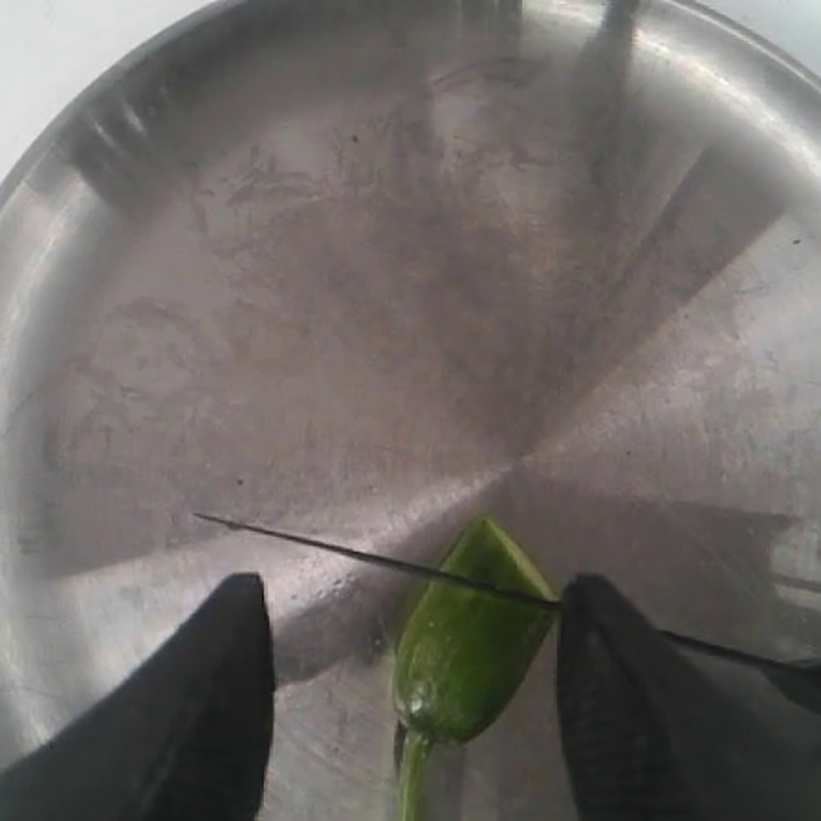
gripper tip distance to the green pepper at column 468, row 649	5.0 centimetres
